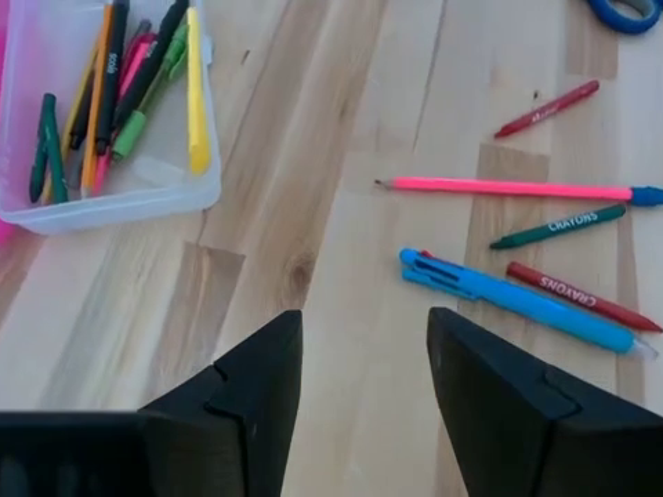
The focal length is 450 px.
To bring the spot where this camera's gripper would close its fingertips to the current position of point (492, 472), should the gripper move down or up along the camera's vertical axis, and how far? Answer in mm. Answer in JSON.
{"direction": "down", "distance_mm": 18}

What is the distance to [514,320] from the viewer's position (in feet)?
0.842

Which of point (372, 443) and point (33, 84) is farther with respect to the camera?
point (33, 84)

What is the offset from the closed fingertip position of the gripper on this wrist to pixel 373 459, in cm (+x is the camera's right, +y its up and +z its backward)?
(1.3, -9.0, -12.2)

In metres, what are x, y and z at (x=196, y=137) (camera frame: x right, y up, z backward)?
(-0.089, 0.073, -0.294)

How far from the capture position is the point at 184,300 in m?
0.267

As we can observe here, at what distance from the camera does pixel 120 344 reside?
257 mm

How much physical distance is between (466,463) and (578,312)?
0.645 ft

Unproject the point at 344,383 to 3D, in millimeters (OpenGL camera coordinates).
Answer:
(7, -74, -246)

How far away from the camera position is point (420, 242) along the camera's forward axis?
27.7 cm

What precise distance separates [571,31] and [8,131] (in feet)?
1.317

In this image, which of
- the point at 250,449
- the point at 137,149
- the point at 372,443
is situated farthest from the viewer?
the point at 137,149

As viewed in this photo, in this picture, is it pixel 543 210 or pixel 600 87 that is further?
pixel 600 87

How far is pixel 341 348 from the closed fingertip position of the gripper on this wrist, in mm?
149

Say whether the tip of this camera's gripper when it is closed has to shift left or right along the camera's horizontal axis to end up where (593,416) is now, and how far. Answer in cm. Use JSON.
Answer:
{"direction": "right", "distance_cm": 2.5}

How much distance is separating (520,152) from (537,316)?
11.5 cm

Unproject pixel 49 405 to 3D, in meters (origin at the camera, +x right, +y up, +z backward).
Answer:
(-0.158, -0.088, -0.245)

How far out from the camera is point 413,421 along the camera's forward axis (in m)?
0.238

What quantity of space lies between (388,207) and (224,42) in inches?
7.43

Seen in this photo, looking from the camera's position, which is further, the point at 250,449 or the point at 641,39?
the point at 641,39

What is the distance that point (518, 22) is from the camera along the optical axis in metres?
0.345

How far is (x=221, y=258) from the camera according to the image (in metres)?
0.276

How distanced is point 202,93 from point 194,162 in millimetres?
53

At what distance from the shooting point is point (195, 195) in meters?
0.266

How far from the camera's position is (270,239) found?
0.920 feet

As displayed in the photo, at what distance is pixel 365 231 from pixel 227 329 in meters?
0.102

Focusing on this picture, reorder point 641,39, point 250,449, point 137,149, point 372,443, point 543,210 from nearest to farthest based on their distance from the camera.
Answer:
point 250,449, point 372,443, point 543,210, point 137,149, point 641,39
